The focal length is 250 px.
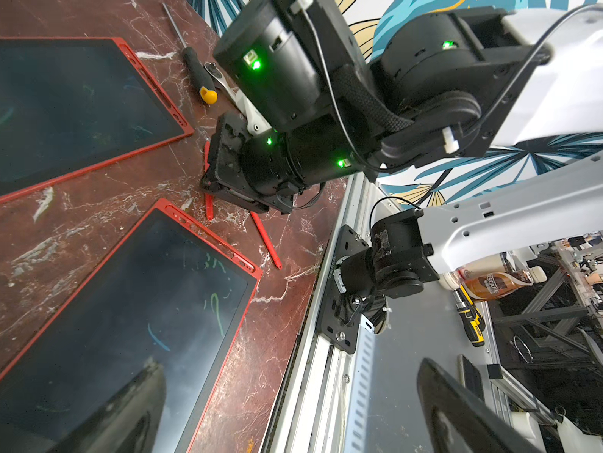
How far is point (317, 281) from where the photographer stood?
0.394 metres

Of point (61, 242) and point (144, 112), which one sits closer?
point (61, 242)

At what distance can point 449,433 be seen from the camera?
0.268ft

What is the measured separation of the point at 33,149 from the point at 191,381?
9.48 inches

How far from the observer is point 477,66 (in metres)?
0.131

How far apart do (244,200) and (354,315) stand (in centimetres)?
23.2

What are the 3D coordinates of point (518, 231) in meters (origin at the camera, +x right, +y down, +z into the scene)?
(0.211, 0.005, 0.257)

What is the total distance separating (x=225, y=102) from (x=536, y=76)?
0.382m

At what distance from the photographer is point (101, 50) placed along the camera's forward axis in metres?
0.297

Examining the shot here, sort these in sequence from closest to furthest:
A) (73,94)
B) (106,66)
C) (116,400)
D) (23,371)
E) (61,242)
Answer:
(116,400)
(23,371)
(61,242)
(73,94)
(106,66)

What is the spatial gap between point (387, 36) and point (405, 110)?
408mm

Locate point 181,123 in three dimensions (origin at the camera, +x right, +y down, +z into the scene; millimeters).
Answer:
(-160, -129, 333)

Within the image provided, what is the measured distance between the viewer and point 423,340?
49.8cm

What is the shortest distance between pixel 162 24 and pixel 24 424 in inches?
18.53

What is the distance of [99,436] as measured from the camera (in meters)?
0.061

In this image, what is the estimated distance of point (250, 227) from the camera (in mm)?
345

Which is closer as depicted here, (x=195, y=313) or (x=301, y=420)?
(x=195, y=313)

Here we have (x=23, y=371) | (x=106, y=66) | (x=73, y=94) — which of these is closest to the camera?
(x=23, y=371)

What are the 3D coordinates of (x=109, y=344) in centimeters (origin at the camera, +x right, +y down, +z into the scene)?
(-15.7, 9.0, 20.2)

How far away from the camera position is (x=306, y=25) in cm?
13.1

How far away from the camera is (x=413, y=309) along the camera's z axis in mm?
519

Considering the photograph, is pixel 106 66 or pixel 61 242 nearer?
pixel 61 242

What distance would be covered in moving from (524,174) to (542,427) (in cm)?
61.8
